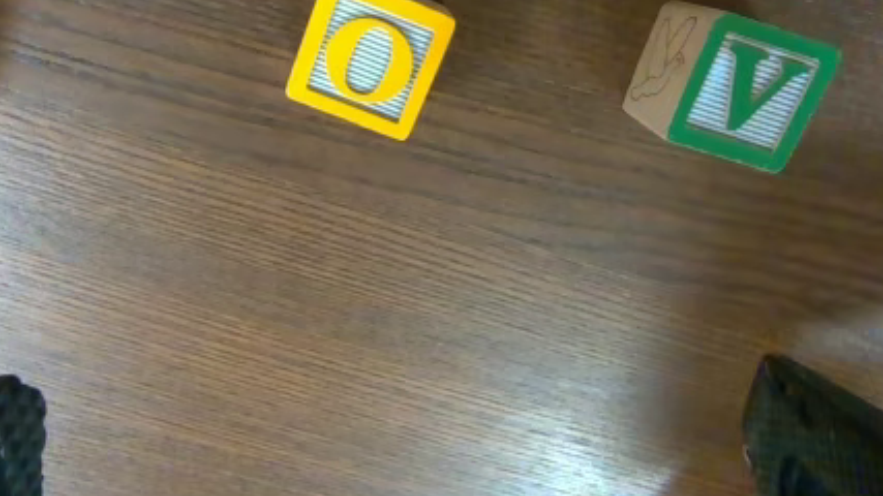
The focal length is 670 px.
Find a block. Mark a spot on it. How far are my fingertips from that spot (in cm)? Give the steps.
Where the fingertips would meet: at (365, 410), depth ≈ 9.5 cm
Block: at (733, 77), depth ≈ 14.8 cm
Forward = object depth - fingertip depth = 14.8 - 9.5 = 5.3 cm
Right of the fingertips ≈ 8.1 cm
Down from the fingertips ≈ -5.5 cm
Straight-line distance = sqrt(forward^2 + right^2 + down^2) = sqrt(5.3^2 + 8.1^2 + (-5.5)^2) = 11.1 cm
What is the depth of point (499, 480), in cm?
22.3
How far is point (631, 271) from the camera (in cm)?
19.7
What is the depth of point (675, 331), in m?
0.203
